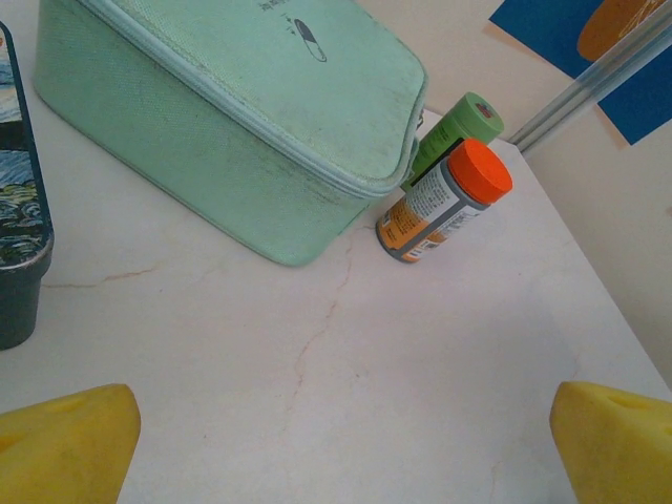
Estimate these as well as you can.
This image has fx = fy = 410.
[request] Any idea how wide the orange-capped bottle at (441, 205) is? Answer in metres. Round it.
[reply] A grasp on the orange-capped bottle at (441, 205) requires a jaw opening of about 0.05 metres.
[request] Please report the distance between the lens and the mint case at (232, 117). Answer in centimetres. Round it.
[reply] The distance between the lens and the mint case at (232, 117) is 22 centimetres.
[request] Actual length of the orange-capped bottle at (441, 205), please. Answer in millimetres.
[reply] A ruler laid along the orange-capped bottle at (441, 205) would read about 115 millimetres.
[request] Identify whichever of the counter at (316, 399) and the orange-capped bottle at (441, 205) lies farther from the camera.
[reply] In terms of distance to the camera, between the counter at (316, 399) and the orange-capped bottle at (441, 205) the larger belongs to the orange-capped bottle.
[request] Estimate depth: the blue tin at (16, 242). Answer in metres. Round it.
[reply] Seen from the camera, the blue tin at (16, 242) lies at a depth of 0.13 metres.
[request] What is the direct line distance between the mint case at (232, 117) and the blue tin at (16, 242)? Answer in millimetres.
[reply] The real-world distance between the mint case at (232, 117) and the blue tin at (16, 242) is approximately 120 millimetres.
